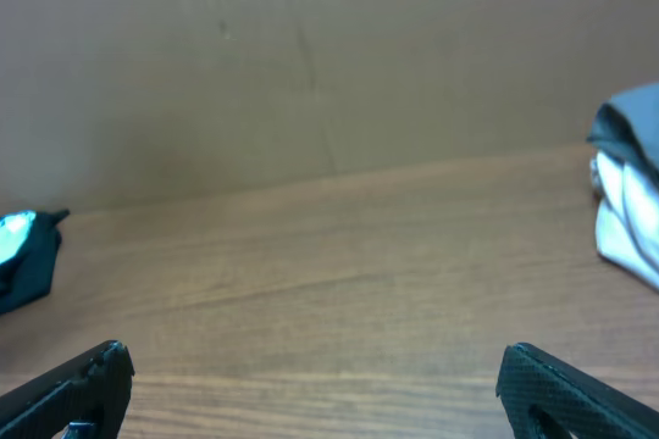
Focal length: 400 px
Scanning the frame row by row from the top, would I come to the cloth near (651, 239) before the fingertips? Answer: Yes.
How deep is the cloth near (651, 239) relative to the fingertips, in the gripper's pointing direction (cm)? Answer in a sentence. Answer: To be level with the cloth near (651, 239), the gripper must still advance 19.2 centimetres.
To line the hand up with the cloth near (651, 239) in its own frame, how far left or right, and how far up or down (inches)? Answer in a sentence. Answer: The sideways and vertical offset from the gripper's axis to the cloth near (651, 239) is 9.9 inches to the right and 2.6 inches down.
